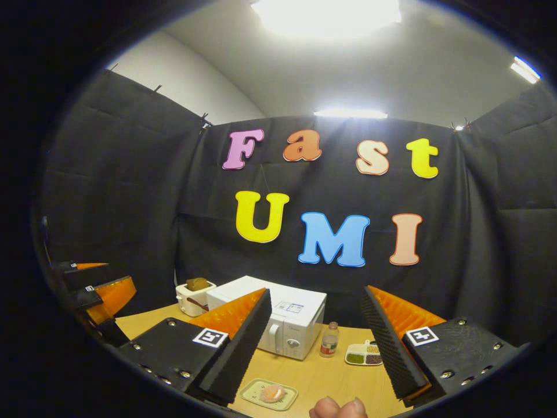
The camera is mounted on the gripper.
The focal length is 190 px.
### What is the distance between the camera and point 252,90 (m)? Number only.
2.276

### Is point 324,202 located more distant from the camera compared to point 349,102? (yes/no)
no

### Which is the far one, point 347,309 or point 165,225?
point 165,225

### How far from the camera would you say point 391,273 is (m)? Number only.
0.734

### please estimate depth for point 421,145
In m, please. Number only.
0.777

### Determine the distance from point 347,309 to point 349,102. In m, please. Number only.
2.812

